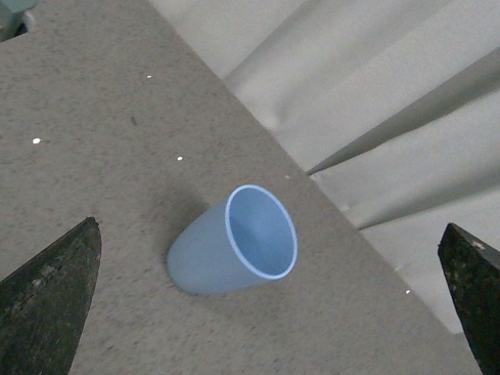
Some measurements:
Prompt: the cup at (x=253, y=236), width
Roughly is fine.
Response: 3 inches

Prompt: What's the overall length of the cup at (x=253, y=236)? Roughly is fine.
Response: 5 inches

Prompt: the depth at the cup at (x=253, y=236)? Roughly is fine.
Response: 15 inches

